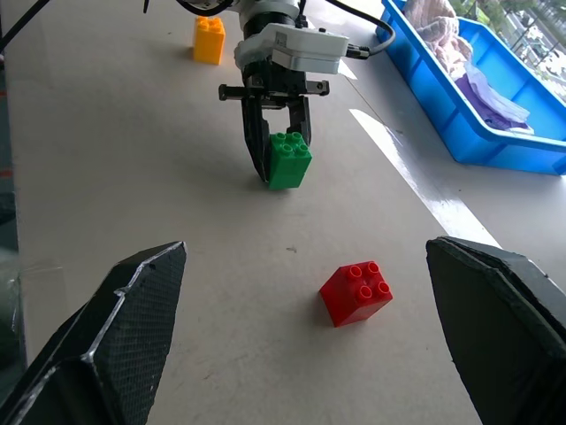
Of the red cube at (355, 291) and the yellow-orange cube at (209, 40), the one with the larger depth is the yellow-orange cube.
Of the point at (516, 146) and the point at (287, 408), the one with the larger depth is the point at (516, 146).
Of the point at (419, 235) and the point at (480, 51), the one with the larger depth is the point at (480, 51).
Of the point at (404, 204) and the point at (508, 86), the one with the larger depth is the point at (508, 86).
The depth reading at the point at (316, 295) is 26cm.
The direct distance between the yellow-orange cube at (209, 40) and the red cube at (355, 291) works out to 30cm.
